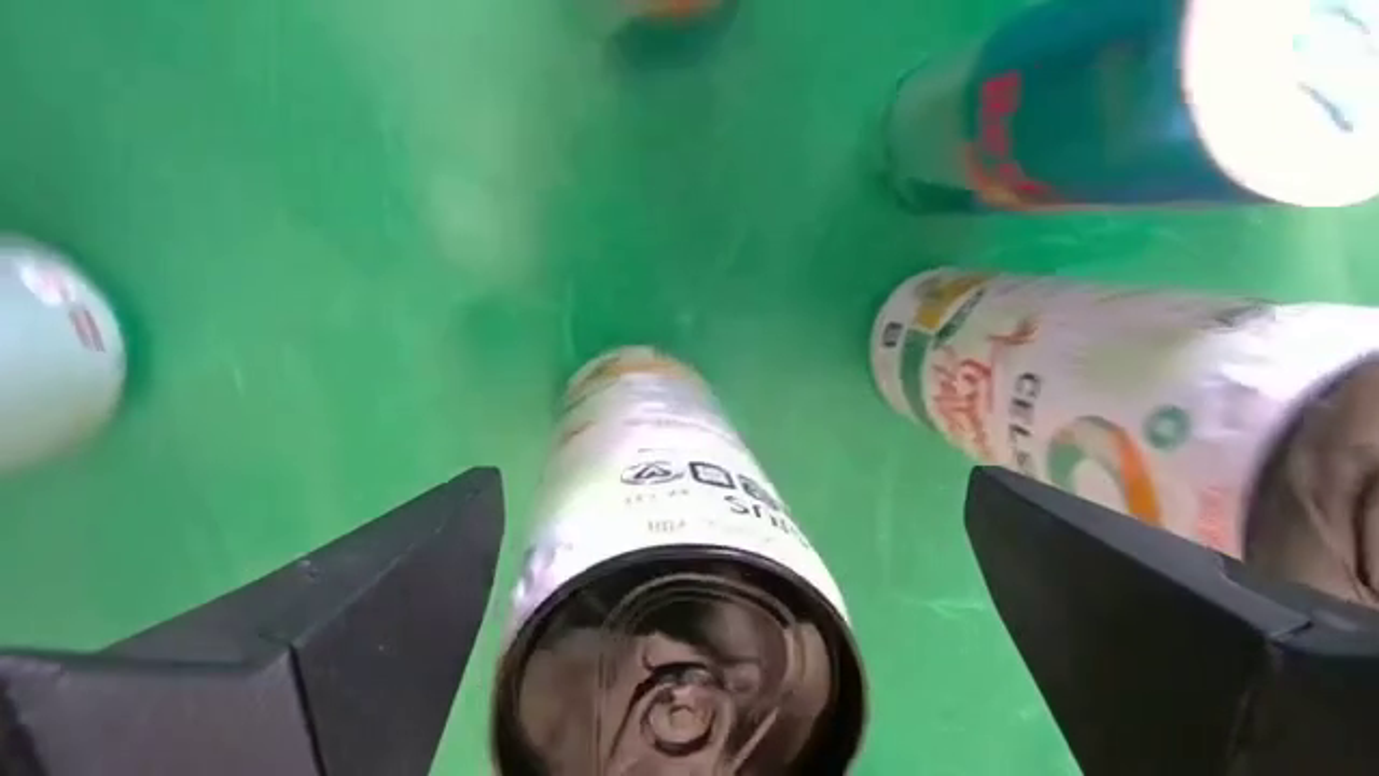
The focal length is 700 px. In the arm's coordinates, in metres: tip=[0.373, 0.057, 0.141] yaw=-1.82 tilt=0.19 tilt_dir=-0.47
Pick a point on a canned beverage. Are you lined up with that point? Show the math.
Canned beverage: pixel (681, 660)
Going straight down, the gripper lands at: (755, 507)
Error right in the picture: about -0.012 m
Error up in the picture: about -0.018 m
Picture right, in the arm's axes = (cos(yaw), sin(yaw)) = (cos(-1.82), sin(-1.82)) = (-0.247, -0.969)
Picture up, in the arm's axes = (-sin(yaw), cos(yaw)) = (0.969, -0.247)
Move = error right * picture right + error up * picture up = -0.012 * (-0.247, -0.969) + (-0.018) * (0.969, -0.247) = (-0.014, 0.016) m
Goal = tip + move = (0.373, 0.057) + (-0.014, 0.016) = (0.359, 0.073) m
Distance to move = sqrt((-0.014)^2 + 0.016^2) = 0.021 m
Lined up (within 0.02 m)? 0.021 >= 0.02, so no
